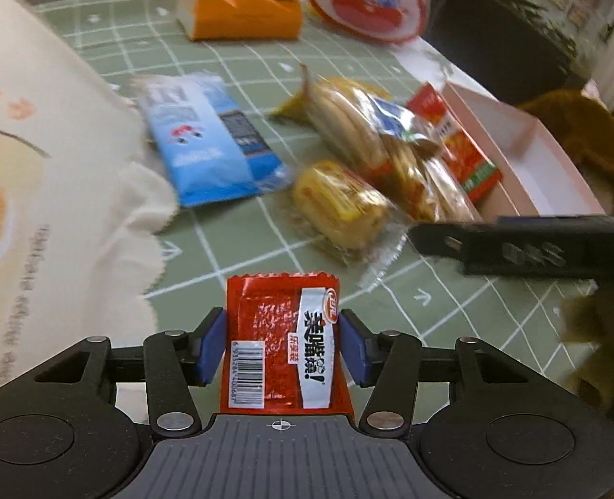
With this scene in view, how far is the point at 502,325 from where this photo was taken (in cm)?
26.0

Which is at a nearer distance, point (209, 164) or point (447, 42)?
point (209, 164)

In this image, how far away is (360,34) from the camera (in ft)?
1.64

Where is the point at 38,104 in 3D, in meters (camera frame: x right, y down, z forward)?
(-0.138, -0.074, 0.134)

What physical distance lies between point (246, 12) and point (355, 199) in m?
0.30

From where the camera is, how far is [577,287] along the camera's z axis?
0.33m

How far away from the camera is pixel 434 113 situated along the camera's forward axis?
34.0 centimetres

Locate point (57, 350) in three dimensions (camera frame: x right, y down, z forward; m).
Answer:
(-0.114, 0.049, 0.131)

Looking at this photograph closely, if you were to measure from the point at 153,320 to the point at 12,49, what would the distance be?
6.67 inches

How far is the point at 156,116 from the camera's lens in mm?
240

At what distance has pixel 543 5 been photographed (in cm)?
144.1

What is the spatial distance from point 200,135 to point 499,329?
0.920ft

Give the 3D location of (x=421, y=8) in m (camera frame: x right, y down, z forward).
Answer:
(0.203, -0.398, 0.476)

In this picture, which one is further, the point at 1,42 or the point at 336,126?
the point at 336,126

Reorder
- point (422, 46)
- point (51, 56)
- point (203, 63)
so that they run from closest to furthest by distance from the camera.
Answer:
point (51, 56)
point (203, 63)
point (422, 46)

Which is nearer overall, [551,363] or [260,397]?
[260,397]

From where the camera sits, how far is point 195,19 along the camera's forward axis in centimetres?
34.0

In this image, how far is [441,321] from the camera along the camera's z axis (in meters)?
0.24

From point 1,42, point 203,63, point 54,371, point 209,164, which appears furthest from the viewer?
point 203,63

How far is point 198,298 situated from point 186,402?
0.454 feet

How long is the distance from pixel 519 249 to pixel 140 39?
0.43 metres

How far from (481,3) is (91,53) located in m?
2.36

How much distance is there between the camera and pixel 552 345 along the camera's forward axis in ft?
0.87
